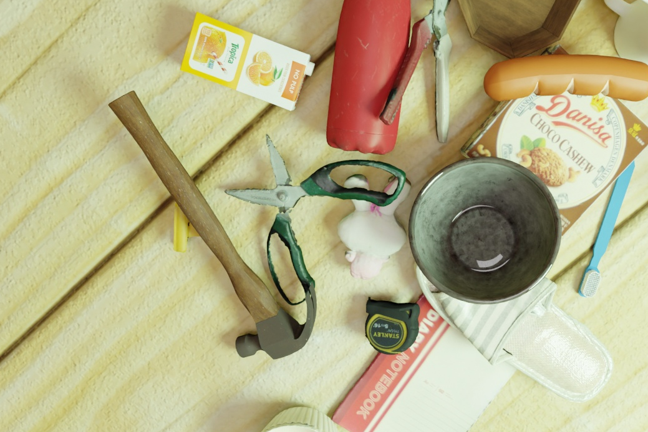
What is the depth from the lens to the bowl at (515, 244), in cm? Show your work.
Edge pixels: (408, 230), (561, 230)
True span across the line of sight ≈ 15.5 cm
Span in pixels = 561 - 408 = 153 px
Focal length ≈ 570 px
Distance from the camera = focal length × true span / span in pixels = 570 × 15.5 / 153 = 57.7 cm
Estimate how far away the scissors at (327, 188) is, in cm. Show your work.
Edge pixels: (401, 169), (282, 297)
True span across the line of sight ≈ 18.8 cm
Span in pixels = √((401 - 282)² + (297 - 169)²) = 175 px
Distance from the camera = focal length × true span / span in pixels = 570 × 18.8 / 175 = 61.2 cm
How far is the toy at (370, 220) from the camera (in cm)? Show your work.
Edge pixels: (364, 175), (356, 278)
True span across the line of sight ≈ 11.3 cm
Span in pixels = √((364 - 356)² + (278 - 175)²) = 103 px
Distance from the camera = focal length × true span / span in pixels = 570 × 11.3 / 103 = 62.5 cm
